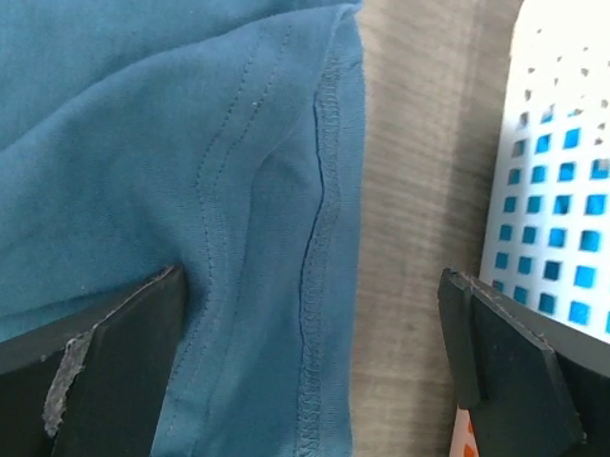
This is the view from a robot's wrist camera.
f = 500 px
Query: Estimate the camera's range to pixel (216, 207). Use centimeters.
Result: 14.1 centimeters.
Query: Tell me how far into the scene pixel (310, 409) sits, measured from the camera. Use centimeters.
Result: 15.9 centimeters.
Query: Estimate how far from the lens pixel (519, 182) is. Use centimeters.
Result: 17.8 centimeters.
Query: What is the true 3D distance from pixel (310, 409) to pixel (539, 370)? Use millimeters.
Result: 89 millimeters.
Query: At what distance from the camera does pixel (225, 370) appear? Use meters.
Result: 0.150 meters.
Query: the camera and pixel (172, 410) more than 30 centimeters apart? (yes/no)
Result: No.
